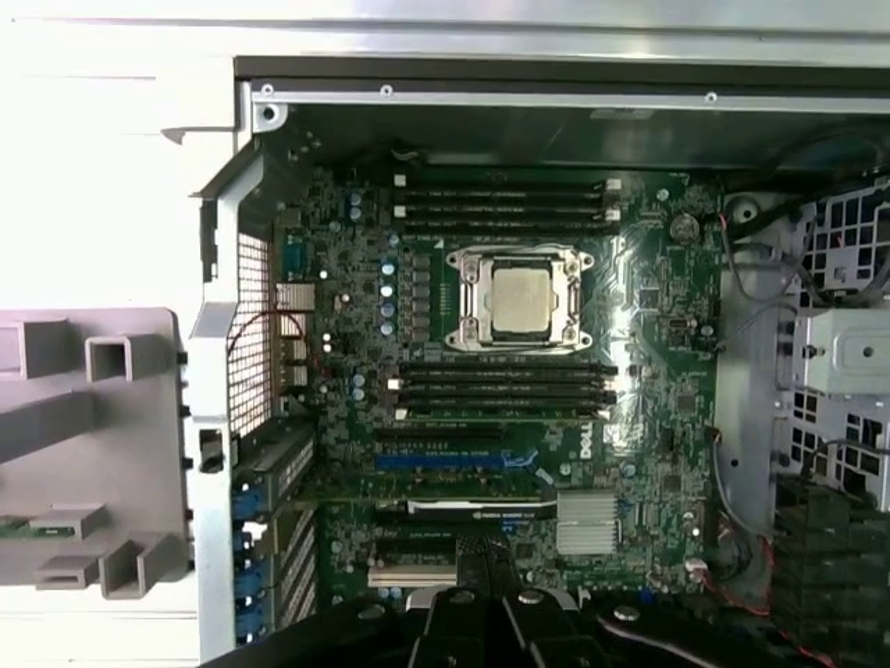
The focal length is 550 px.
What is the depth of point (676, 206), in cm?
38.4
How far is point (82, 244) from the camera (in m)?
0.393
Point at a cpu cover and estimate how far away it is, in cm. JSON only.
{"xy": [519, 255], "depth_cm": 38.0}
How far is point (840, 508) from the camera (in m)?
0.328
